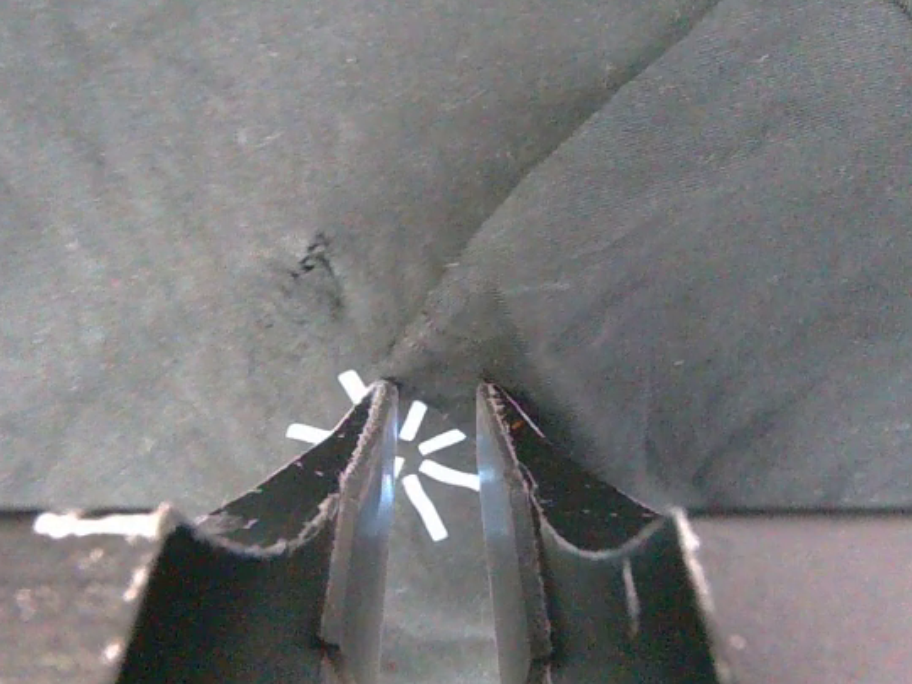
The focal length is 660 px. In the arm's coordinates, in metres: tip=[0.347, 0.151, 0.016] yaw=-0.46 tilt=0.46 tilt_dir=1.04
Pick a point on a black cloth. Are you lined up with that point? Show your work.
Black cloth: at (230, 152)
Going straight down, the gripper lands at: (434, 398)
Gap right in the image ~ -0.037 m
Gap up in the image ~ 0.055 m
Image right, in the arm's axes = (cos(yaw), sin(yaw)) = (cos(-0.46), sin(-0.46)) = (0.896, -0.444)
Image up, in the arm's axes = (-sin(yaw), cos(yaw)) = (0.444, 0.896)
Move = gap right * image right + gap up * image up = -0.037 * (0.896, -0.444) + 0.055 * (0.444, 0.896) = (-0.009, 0.066) m
Target = tip + move = (0.347, 0.151) + (-0.009, 0.066) = (0.338, 0.217) m
Distance to move = sqrt((-0.009)**2 + 0.066**2) = 0.067 m
Lined up (within 0.02 m)? 0.067 >= 0.02, so no
